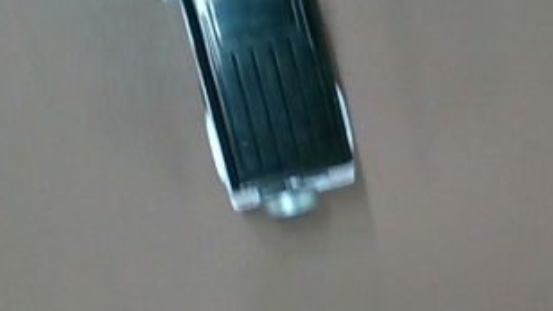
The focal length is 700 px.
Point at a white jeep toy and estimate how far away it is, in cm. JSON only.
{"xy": [252, 112], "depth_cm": 24.9}
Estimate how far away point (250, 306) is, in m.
0.291
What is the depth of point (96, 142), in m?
0.277
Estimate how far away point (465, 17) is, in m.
0.286
